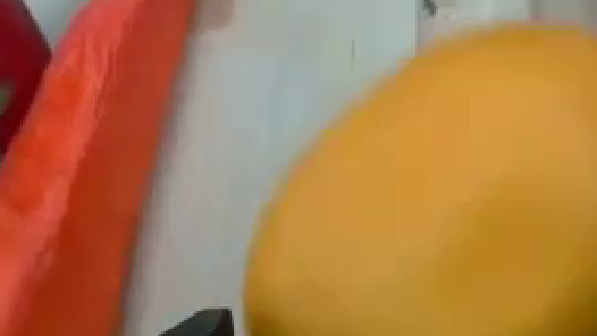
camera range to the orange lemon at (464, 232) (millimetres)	101
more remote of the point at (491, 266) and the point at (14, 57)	point at (14, 57)
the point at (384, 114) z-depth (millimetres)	113
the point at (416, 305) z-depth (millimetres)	102
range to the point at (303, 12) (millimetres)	184
